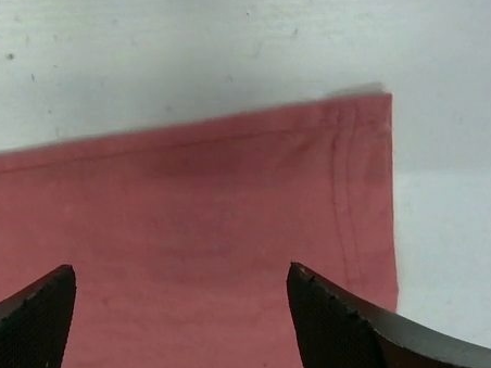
[request] Are the gripper and the cloth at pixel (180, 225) aligned to within 1 cm? (yes/no)
[reply] no
[request] Depth to the cloth, please. Roughly is fine.
[reply] about 20 cm
